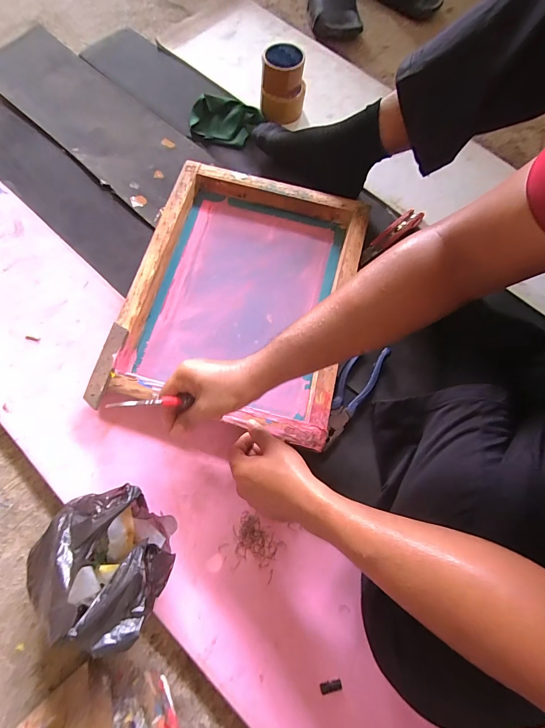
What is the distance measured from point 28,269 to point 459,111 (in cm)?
71.9

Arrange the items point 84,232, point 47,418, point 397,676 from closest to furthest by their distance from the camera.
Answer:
point 397,676, point 47,418, point 84,232

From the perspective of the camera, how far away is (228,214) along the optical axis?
62.1 cm

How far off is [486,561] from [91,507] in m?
0.392

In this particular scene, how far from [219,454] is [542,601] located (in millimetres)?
364

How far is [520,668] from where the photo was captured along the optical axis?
10.50 inches

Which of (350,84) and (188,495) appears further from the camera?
(350,84)

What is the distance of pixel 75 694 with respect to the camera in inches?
13.71

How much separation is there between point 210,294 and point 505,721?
0.602 metres

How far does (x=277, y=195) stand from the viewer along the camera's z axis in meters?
0.622

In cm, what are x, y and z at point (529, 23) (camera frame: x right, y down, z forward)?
(28.0, -37.6, 41.2)

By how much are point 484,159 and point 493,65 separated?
1.128 feet

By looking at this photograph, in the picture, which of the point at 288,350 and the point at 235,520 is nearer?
the point at 288,350

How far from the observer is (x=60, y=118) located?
64.2 centimetres

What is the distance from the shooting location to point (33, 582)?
13.72 inches

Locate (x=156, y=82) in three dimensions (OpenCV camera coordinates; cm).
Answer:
(-27.5, -64.2, 75.5)

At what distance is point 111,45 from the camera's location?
74.5 centimetres

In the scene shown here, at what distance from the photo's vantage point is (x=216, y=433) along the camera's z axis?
496mm

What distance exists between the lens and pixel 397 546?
1.063 feet

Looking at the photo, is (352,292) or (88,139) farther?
(88,139)

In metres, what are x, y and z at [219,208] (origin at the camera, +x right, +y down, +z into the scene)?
(-0.107, -0.291, 0.626)

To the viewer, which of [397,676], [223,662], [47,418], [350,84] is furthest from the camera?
[350,84]

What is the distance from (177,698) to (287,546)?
22.5 cm
